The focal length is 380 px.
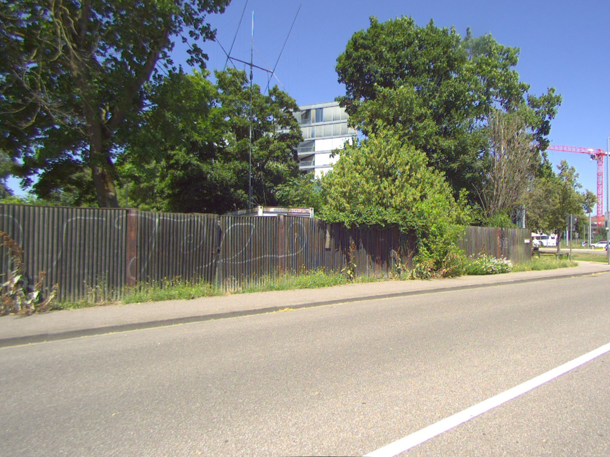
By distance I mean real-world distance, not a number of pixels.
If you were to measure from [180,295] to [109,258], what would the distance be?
68.9 inches

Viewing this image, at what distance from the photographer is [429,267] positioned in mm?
14491

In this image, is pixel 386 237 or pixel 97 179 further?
pixel 97 179

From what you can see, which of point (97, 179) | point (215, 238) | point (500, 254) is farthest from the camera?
point (500, 254)

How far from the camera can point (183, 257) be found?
9.59m

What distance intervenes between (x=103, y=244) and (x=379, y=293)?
22.0ft

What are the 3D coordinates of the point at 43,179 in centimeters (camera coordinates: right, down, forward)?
(-1232, -220, 1857)

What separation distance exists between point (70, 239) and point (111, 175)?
38.1 ft

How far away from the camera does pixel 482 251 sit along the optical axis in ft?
54.8

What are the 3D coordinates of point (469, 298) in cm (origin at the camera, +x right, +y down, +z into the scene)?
(410, 168, 909)

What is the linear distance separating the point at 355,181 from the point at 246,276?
361 inches

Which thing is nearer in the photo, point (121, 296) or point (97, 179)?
point (121, 296)

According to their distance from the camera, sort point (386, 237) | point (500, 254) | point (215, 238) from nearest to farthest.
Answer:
point (215, 238) < point (386, 237) < point (500, 254)

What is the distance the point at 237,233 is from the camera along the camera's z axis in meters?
10.4

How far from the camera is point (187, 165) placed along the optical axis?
27.7m

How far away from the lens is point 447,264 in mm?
13672

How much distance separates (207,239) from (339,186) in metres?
8.77

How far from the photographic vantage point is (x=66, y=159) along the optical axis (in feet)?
60.2

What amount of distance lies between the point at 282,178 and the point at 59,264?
27167 mm

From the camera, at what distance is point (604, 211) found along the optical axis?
2422 centimetres

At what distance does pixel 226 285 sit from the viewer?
10174 mm

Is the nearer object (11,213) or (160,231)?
(11,213)

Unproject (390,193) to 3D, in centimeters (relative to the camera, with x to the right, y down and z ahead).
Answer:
(407, -160, 1769)
